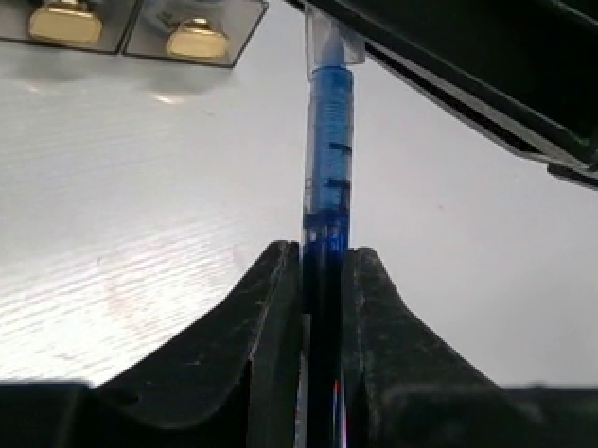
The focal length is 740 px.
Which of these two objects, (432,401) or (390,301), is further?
(390,301)

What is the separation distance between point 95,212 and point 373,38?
0.984ft

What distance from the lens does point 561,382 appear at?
0.501 meters

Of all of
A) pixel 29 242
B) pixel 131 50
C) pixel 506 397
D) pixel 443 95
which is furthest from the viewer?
pixel 131 50

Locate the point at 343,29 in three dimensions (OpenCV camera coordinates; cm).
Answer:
(1.0, -4.1, 15.4)

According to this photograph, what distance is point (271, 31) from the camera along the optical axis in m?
0.551

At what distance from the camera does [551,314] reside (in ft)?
1.730

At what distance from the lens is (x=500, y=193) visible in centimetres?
56.8

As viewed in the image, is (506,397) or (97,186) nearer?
(506,397)

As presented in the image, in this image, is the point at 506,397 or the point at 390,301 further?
the point at 390,301

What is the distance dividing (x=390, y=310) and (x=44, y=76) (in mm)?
396

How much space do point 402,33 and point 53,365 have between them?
0.283 meters

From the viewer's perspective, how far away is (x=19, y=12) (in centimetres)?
43.1

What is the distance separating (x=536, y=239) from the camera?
55.9cm

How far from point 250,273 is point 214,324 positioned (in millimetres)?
23

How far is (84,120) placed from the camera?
0.446 meters

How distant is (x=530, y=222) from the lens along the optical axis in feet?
1.860

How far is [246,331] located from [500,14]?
9.0 cm

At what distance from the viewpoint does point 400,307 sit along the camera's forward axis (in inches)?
4.17

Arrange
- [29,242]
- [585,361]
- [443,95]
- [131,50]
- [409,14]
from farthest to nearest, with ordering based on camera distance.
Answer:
[585,361] > [131,50] > [29,242] > [443,95] > [409,14]

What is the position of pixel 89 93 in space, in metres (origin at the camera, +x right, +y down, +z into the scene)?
(-0.127, -0.080, 0.457)

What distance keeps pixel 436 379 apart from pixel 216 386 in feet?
0.077

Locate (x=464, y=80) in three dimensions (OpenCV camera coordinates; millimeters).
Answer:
(34, -30, 149)
